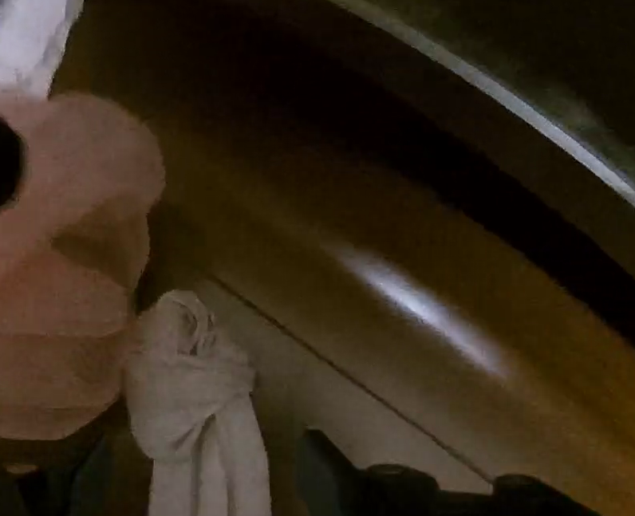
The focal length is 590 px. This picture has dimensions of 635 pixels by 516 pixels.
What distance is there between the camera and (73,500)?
0.089m

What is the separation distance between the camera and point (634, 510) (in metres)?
0.224

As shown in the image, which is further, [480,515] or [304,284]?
[304,284]

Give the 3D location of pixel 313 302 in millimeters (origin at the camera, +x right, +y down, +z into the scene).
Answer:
(-1, 17, 232)

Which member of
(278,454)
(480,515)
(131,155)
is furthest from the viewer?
(278,454)

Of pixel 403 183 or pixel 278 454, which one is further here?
pixel 403 183

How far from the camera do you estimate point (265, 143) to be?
24.7cm

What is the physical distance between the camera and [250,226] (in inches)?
9.35

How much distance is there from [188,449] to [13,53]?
0.650 ft

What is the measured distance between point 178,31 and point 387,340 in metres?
0.167

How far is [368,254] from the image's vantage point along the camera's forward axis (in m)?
0.239

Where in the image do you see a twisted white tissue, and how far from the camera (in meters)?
(203,449), 0.203 meters

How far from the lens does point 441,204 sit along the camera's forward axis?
0.810 feet

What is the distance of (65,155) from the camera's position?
0.151 metres

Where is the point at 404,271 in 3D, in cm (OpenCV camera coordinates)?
(3.5, 0.5, 23.9)

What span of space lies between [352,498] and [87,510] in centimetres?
4.9

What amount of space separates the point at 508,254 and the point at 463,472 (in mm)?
91

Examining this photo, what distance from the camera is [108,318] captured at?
6.81 inches
